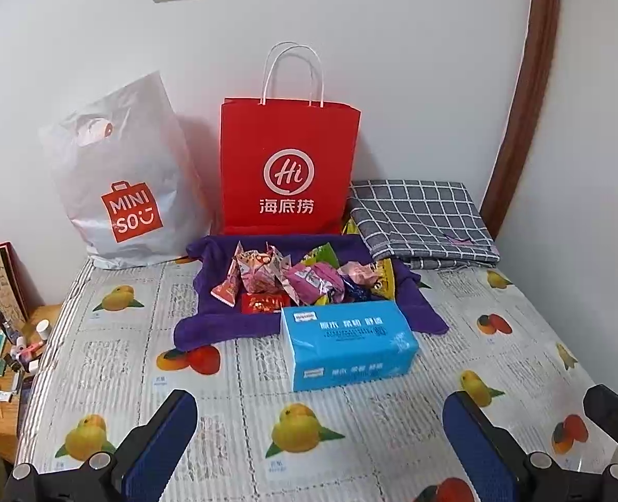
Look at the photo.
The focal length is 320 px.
> Which one is more distant from the lens: the point at (275, 68) or the point at (312, 393)? Reply in plain English.
Checking the point at (275, 68) against the point at (312, 393), the farther from the camera turns out to be the point at (275, 68).
> Which one is more distant from the lens: the point at (203, 158) or the point at (121, 339)? Reply in plain English.
Checking the point at (203, 158) against the point at (121, 339), the farther from the camera turns out to be the point at (203, 158).
> Which one is more distant from the lens: the point at (249, 456) or the point at (222, 305)? Reply in plain English.
Checking the point at (249, 456) against the point at (222, 305), the farther from the camera turns out to be the point at (222, 305).
> What's the distance from my viewpoint to the point at (71, 453)? Reply in plain English.
Measured from the camera, the point at (71, 453) is 22.1 cm away.
